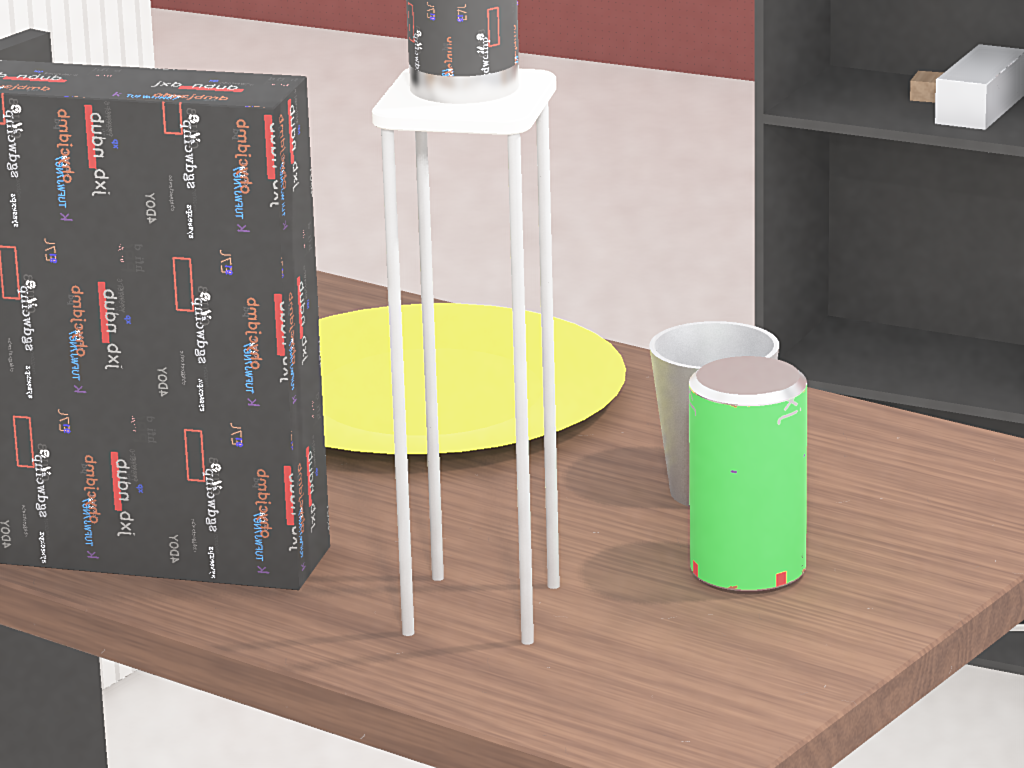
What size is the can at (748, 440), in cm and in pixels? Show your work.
Physical size ≈ 13.4 cm
Edge pixels: (748, 356), (748, 593)
Size in pixels = 593 - 356 = 237 px
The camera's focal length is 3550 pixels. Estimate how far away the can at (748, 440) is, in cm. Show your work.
Depth = focal length * physical size / size in pixels = 3550 * 13.4 / 237 = 200.7 cm
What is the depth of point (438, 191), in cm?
490.9
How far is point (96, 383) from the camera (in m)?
2.009
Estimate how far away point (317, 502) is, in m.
2.048
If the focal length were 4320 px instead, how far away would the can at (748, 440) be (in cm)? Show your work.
Depth = focal length * physical size / size in pixels = 4320 * 13.4 / 237 = 244.3 cm
